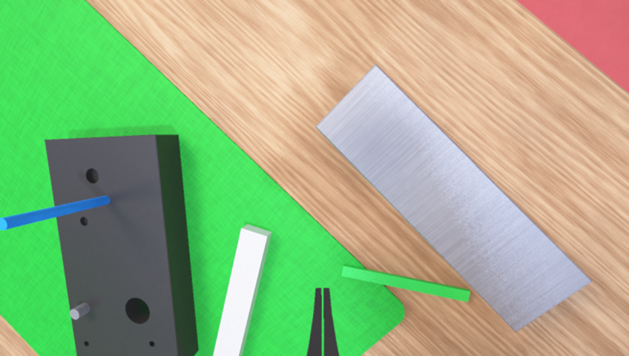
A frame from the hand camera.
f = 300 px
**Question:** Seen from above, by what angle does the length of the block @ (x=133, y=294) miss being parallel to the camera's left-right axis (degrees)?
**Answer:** 88°

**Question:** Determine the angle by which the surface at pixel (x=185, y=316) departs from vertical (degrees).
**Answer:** 0°

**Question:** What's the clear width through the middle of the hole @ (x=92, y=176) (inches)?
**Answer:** 0.5 inches

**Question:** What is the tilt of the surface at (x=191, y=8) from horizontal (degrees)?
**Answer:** 0°

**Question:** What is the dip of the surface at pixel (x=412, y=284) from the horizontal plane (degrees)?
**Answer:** 1°

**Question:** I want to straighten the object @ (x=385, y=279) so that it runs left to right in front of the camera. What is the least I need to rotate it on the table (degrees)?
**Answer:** 7°

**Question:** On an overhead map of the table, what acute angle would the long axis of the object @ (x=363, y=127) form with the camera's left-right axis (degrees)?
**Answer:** 45°

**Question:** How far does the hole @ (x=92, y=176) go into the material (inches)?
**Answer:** 0.2 inches

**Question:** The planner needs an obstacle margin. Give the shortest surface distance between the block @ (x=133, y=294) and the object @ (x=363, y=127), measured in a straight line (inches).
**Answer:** 4.7 inches

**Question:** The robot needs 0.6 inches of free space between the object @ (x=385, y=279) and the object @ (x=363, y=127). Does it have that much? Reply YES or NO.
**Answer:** NO

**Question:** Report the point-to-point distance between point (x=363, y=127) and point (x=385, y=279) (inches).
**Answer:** 4.7 inches

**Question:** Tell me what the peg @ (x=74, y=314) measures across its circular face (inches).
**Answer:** 0.4 inches

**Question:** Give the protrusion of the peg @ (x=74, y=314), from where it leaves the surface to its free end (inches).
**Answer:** 0.4 inches

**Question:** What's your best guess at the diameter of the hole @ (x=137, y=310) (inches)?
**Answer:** 0.9 inches

